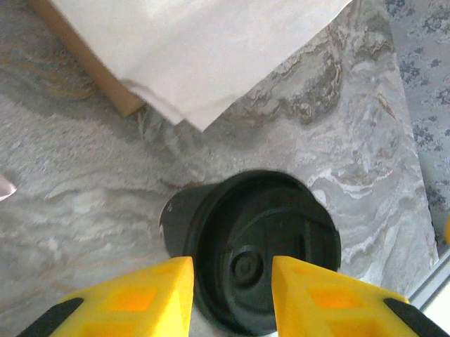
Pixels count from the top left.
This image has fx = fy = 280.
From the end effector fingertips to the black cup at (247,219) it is 3.6cm.
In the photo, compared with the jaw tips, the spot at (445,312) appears lower.
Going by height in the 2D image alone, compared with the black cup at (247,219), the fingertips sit lower.
